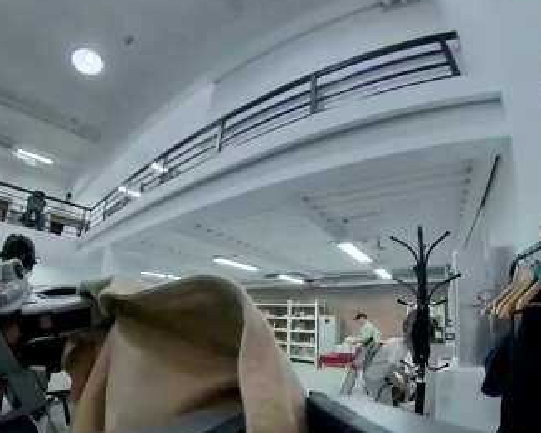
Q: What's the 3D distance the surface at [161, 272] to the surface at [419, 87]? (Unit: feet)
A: 21.1 feet.
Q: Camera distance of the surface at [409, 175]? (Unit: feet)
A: 7.4 feet.
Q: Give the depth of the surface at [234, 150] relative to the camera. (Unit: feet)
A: 8.0 feet.
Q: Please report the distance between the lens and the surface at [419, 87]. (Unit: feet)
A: 5.0 feet.
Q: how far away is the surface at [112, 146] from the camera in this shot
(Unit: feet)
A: 17.8 feet.
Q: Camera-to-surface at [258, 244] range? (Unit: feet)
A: 15.8 feet.
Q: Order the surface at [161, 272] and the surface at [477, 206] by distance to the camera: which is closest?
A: The surface at [477, 206].
